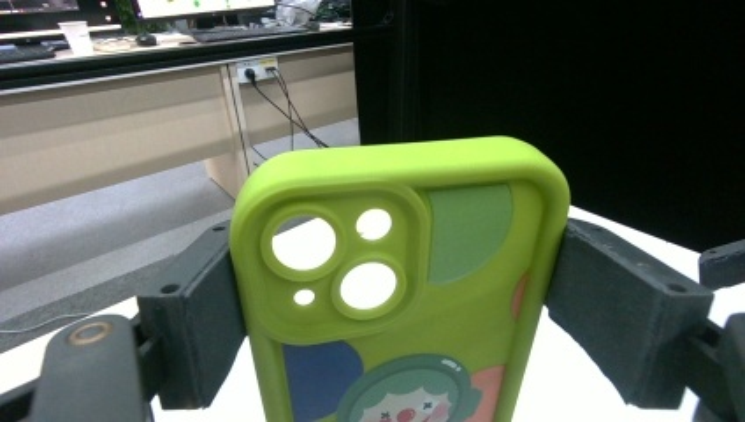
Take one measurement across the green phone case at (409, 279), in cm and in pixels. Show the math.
Actual size ≈ 7.5 cm
Edge pixels: (236, 279), (550, 279)
Apparent size = 550 − 236 = 314 px
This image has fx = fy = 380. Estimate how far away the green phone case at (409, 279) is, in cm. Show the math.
Depth = focal length × actual size / apparent size = 380 × 7.5 / 314 = 9.1 cm
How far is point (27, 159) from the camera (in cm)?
120.9
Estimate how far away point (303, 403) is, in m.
0.099
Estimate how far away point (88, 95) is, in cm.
123.1
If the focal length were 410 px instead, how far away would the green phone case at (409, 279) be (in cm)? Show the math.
Depth = focal length × actual size / apparent size = 410 × 7.5 / 314 = 9.8 cm
